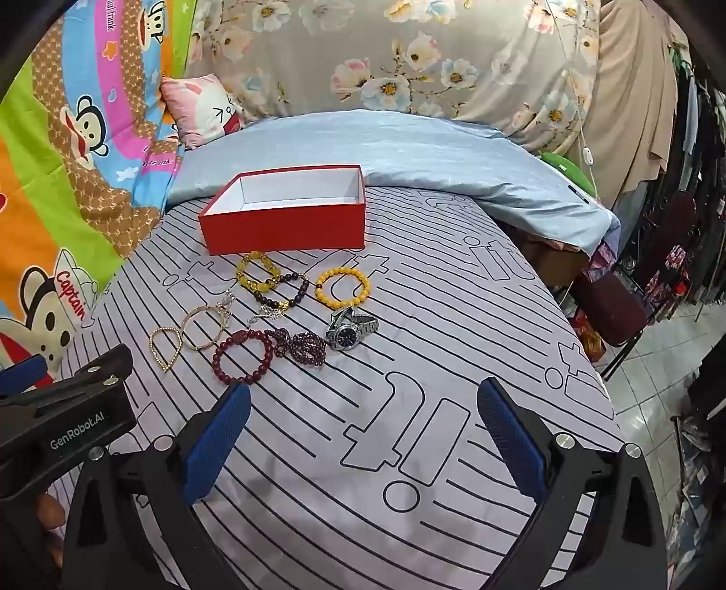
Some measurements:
The scene depth at the surface at (294, 502) is 15.8 centimetres.
distance from the surface at (325, 384) to the surface at (294, 502) is roughly 10.3 centimetres
Relative to the camera, the surface at (494, 513) sits at a depth of 14.8 centimetres.
Out of the surface at (213, 445) and the surface at (206, 402), the one further from the camera is the surface at (206, 402).
The range from the camera to the surface at (208, 371) is 23.4 centimetres.
In the comparison between the surface at (325, 384) and the surface at (596, 238), the closer to the camera is the surface at (325, 384).
